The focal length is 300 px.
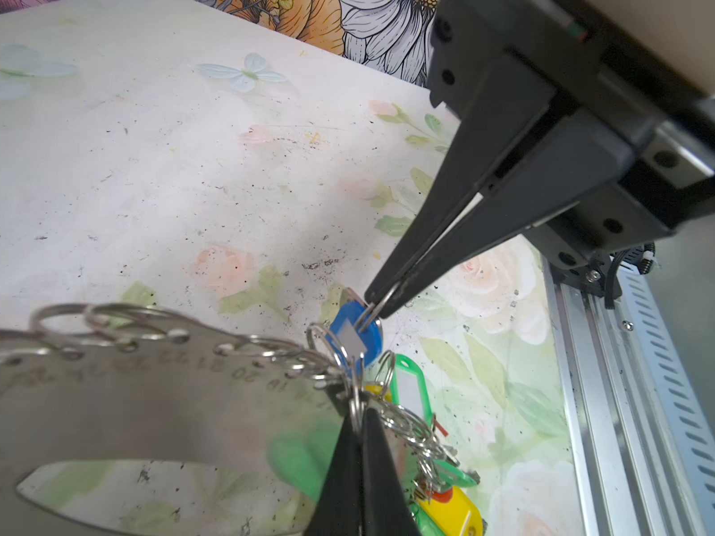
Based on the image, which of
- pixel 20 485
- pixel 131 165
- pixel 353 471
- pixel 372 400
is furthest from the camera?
pixel 131 165

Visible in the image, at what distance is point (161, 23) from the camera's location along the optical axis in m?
0.45

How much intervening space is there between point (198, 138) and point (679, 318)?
54.1cm

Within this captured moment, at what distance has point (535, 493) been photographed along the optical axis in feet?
0.64

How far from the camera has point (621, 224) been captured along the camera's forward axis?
0.10 metres

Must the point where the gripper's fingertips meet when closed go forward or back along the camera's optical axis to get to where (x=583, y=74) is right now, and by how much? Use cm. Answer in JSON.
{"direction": "back", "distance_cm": 1.7}

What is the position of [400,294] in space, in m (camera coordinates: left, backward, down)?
(-0.014, -0.097, 0.008)

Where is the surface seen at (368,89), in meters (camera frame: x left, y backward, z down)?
(-0.016, -0.466, -0.264)

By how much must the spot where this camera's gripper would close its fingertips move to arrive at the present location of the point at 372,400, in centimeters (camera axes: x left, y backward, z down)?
(-0.4, -0.2, -0.8)

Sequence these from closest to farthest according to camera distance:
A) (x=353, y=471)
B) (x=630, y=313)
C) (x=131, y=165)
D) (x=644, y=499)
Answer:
(x=353, y=471)
(x=644, y=499)
(x=131, y=165)
(x=630, y=313)

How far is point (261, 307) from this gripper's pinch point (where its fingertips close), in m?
0.15

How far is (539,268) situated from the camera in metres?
0.31

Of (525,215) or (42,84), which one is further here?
(42,84)

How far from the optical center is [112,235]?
0.23 meters

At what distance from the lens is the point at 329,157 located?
1.139 feet

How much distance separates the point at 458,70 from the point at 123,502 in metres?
0.23

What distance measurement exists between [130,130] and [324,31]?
435 mm

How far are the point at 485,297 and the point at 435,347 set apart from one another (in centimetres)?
7.5

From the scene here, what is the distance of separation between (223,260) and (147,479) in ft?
0.44

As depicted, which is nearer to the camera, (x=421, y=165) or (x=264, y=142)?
(x=264, y=142)

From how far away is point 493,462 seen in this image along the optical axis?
198 millimetres

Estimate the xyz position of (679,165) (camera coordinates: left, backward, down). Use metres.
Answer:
(-0.092, -0.084, -0.027)

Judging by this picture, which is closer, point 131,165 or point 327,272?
point 327,272

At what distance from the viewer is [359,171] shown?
34.5cm

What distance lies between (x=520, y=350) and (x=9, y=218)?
40.6cm

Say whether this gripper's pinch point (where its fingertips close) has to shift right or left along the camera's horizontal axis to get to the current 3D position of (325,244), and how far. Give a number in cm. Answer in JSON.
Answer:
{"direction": "left", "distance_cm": 3.0}

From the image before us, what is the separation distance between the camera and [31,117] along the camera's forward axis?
0.937 feet
